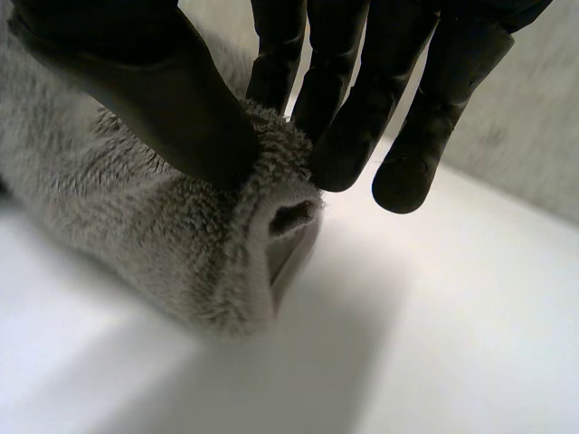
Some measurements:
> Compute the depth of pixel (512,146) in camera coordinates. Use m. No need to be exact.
0.54 m.
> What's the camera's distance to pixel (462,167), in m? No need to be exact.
0.58 m.
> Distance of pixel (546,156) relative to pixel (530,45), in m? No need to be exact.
0.16 m.
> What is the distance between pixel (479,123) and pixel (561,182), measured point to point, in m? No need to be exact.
0.14 m.
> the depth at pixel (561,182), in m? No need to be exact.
0.52 m.
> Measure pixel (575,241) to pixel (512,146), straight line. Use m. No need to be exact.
0.16 m.
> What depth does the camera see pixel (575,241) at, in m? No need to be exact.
0.47 m.
